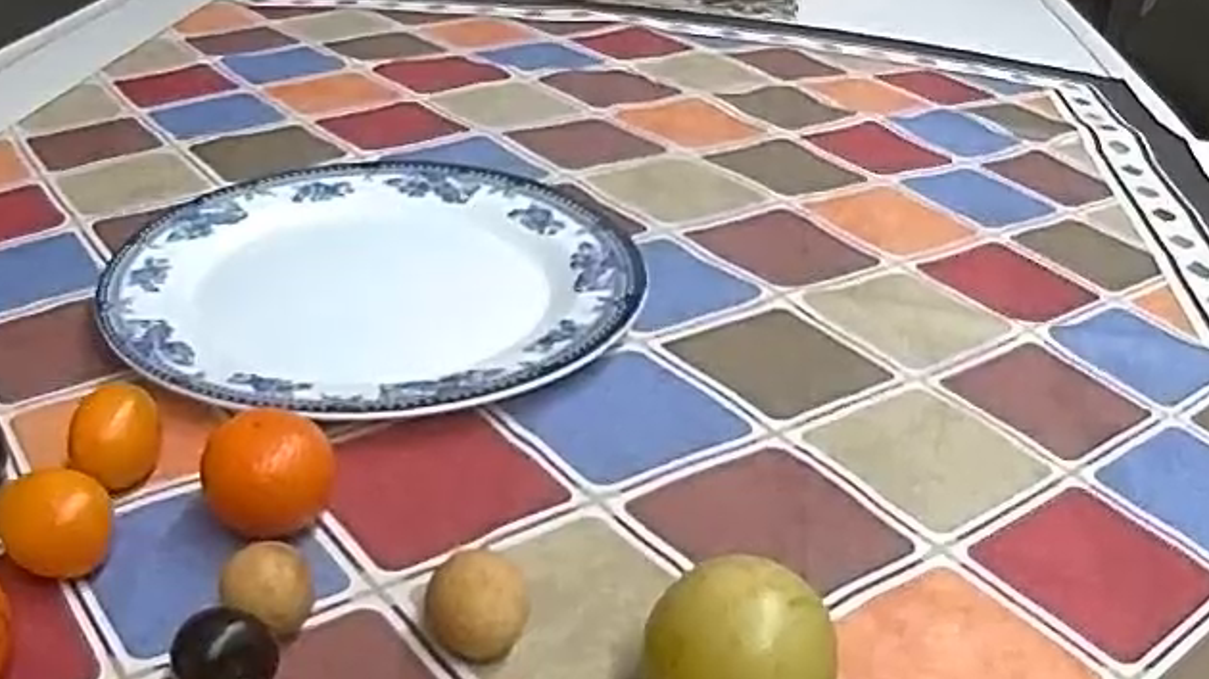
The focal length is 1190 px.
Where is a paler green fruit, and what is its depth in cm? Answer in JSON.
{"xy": [739, 660], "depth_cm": 26.3}
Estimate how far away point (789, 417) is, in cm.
41.1
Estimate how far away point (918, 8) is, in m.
0.989
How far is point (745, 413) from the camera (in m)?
0.412
